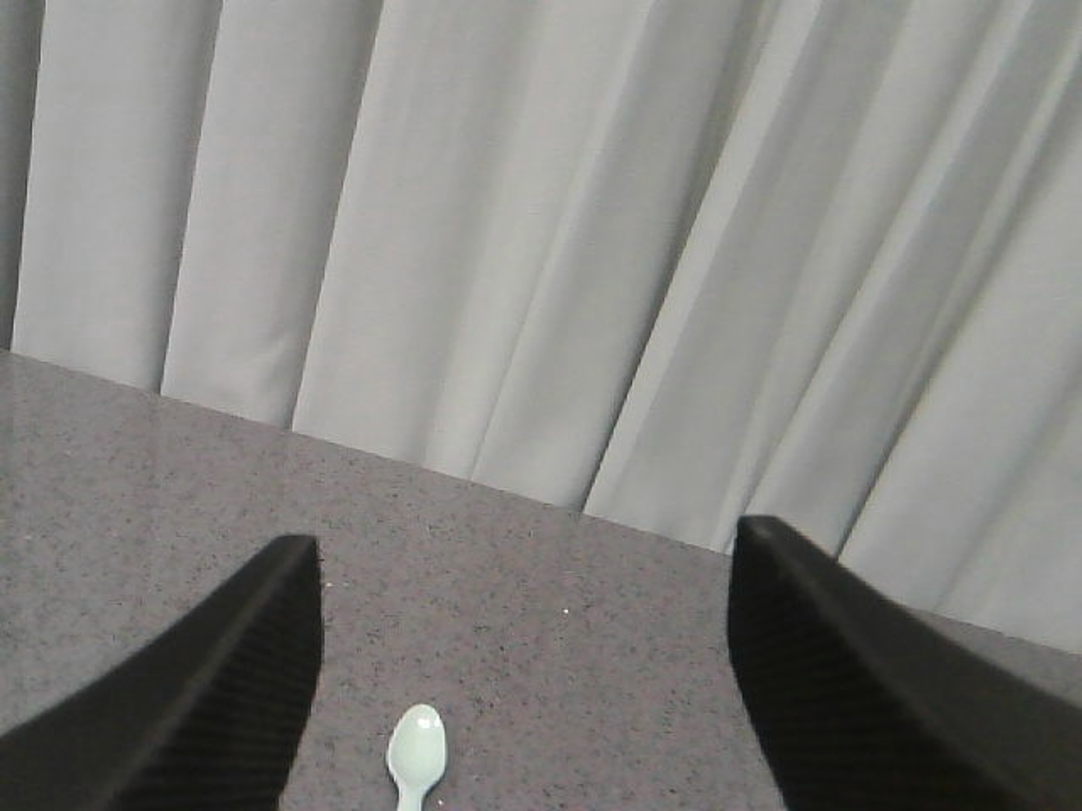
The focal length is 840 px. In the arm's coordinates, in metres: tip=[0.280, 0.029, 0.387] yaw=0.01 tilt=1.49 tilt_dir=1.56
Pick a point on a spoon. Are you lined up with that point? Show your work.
Spoon: at (418, 742)
Spot straight below the gripper: below the picture
Gap right in the picture ≈ 0.038 m
Gap up in the picture ≈ 0.240 m
Picture right, in the arm's axes = (cos(yaw), sin(yaw)) = (cos(0.01), sin(0.01)) = (1.000, 0.010)
Picture up, in the arm's axes = (-sin(yaw), cos(yaw)) = (-0.010, 1.000)
Move = gap right × picture right + gap up × picture up = 0.038 × (1.000, 0.010) + 0.240 × (-0.010, 1.000) = (0.036, 0.240) m
New position = tip + move = (0.280, 0.029) + (0.036, 0.240) = (0.316, 0.269) m
Length of the move = √(0.036² + 0.240²) = 0.243 m
Lined up (within 0.02 m)? 0.243 ≥ 0.02, so no
